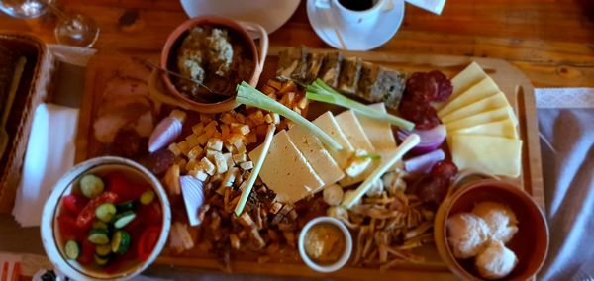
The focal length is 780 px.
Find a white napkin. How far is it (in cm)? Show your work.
Location: (45, 159)
Edge pixels: (23, 226), (62, 106)
Size in the image = √((62 - 23)² + (226 - 106)²) = 126 px
Actual size ≈ 19.1 cm
Depth = focal length × actual size / size in the image = 780 × 19.1 / 126 = 118.2 cm
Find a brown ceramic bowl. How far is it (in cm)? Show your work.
Location: (238, 32)
Edge pixels: (162, 78), (266, 35)
Size in the image = √((266 - 162)² + (78 - 35)²) = 113 px
Actual size ≈ 14.9 cm
Depth = focal length × actual size / size in the image = 780 × 14.9 / 113 = 102.8 cm
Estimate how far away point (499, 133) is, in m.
1.178
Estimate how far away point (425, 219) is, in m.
1.153
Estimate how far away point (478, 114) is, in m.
1.174
